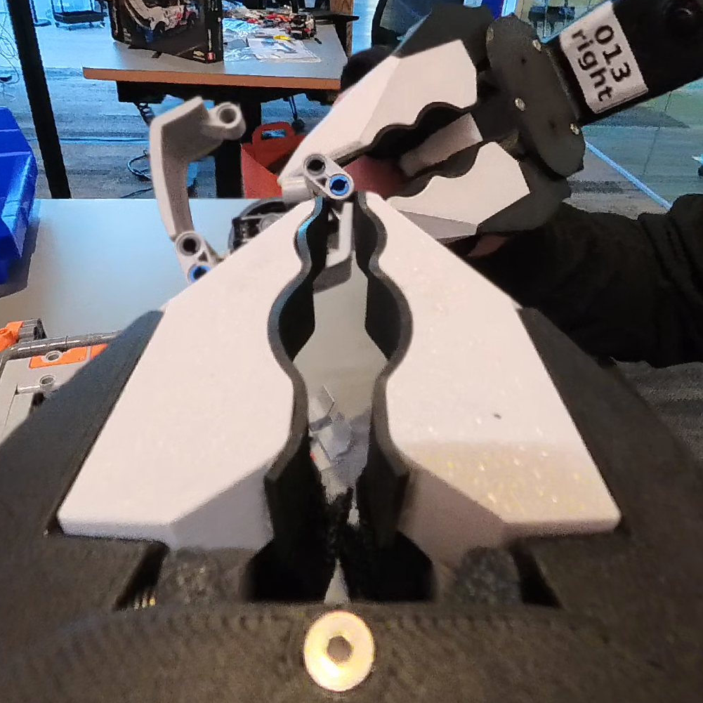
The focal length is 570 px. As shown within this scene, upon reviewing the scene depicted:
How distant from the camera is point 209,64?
1519 millimetres

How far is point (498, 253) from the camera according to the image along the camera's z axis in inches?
15.09

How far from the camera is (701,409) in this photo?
61.69 inches

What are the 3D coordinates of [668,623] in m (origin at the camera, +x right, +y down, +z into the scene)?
(0.030, 0.025, 0.060)

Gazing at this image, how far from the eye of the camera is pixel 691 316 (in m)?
0.431

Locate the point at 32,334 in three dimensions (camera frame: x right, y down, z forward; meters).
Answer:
(-0.174, -0.015, 0.306)

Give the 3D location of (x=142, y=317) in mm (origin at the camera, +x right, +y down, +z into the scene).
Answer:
(-35, -7, 93)

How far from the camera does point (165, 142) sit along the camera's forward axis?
0.139 meters

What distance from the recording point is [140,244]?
563 mm

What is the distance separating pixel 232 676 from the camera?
0.173ft

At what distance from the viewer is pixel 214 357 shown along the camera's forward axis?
8.6 cm

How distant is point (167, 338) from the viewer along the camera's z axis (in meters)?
0.089
